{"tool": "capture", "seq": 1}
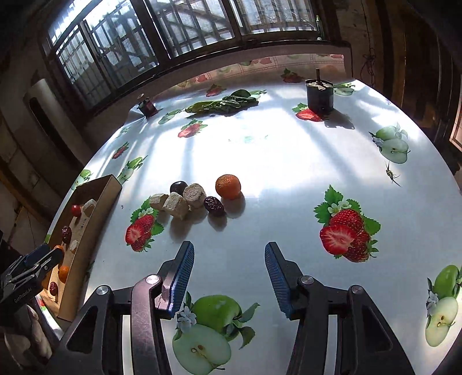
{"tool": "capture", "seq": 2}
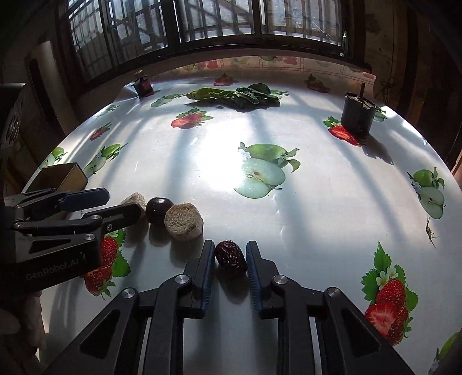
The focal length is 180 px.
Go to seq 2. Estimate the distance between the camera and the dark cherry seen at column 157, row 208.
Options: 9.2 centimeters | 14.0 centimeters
14.0 centimeters
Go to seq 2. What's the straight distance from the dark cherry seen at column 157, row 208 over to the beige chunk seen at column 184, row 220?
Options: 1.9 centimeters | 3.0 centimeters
3.0 centimeters
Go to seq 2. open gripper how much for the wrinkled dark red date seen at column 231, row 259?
1.8 centimeters
